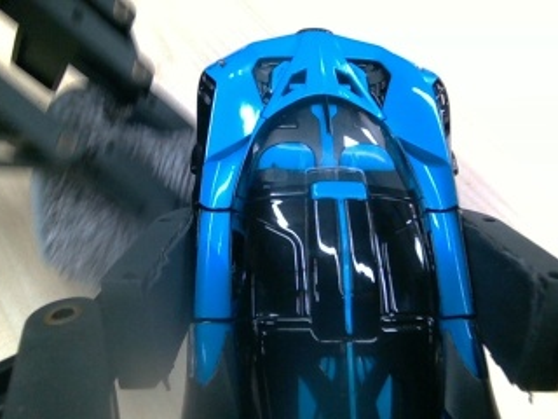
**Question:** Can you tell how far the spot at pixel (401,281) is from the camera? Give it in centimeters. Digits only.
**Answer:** 7.5

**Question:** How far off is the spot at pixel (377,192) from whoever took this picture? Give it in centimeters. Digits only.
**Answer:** 7.8

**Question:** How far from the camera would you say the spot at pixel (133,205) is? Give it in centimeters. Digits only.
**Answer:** 12.5

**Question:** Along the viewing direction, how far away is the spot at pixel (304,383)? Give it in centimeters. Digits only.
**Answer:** 7.2

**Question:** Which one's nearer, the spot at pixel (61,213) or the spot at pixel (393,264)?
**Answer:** spot at pixel (393,264)

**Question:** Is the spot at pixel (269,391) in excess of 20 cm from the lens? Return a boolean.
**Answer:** False

